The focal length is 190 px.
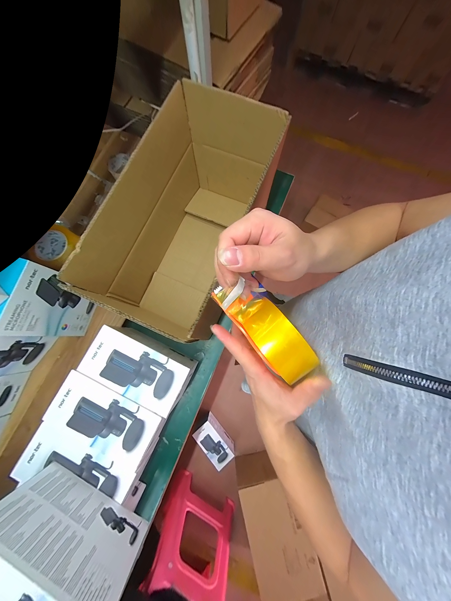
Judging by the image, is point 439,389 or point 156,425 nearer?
point 439,389

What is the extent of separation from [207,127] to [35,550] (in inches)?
33.04

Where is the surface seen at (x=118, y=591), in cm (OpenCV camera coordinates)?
(-15.5, 42.5, 27.9)

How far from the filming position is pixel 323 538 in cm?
23.8

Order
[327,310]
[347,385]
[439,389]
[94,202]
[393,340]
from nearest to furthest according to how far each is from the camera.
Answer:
[439,389], [393,340], [347,385], [327,310], [94,202]

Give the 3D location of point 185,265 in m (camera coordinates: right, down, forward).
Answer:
(-0.129, -0.114, 0.625)

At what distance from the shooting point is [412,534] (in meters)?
0.135

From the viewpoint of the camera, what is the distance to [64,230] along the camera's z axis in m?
0.485

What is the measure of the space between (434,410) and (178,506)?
1.324m

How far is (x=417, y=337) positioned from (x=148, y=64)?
1020mm

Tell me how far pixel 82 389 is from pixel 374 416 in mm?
523

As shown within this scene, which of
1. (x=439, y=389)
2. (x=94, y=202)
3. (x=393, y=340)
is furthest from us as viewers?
(x=94, y=202)

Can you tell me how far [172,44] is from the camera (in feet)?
2.226

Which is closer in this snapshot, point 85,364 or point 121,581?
point 121,581

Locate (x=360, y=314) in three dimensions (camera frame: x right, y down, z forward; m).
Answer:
(0.151, 0.015, 0.215)

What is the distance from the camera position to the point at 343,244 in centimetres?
23.3

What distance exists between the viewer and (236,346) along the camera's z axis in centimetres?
24.5

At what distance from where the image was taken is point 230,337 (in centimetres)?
24.5

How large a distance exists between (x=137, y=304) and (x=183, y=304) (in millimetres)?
140

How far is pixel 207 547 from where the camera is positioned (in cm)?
111.8

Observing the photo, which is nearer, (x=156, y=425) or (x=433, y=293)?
(x=433, y=293)

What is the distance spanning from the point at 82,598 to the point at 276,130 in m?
0.838

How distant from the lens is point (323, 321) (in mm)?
274
